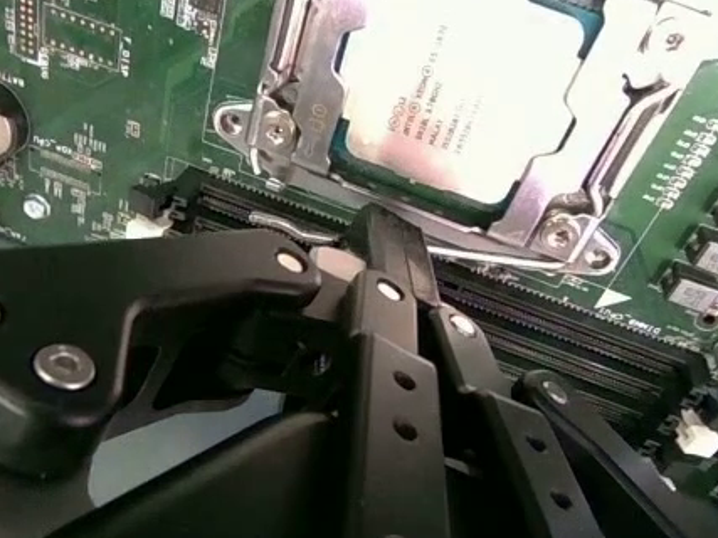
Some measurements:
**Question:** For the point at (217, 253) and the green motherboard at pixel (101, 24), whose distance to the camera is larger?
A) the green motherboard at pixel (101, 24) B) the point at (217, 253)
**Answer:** A)

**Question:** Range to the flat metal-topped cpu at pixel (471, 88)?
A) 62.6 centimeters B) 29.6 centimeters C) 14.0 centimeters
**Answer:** C)

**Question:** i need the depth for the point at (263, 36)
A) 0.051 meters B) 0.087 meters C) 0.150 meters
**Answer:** C)

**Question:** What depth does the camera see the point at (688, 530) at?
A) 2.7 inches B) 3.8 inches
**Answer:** B)

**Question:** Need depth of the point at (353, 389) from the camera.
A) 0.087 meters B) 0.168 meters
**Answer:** A)

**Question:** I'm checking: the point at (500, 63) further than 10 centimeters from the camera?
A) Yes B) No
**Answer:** A)

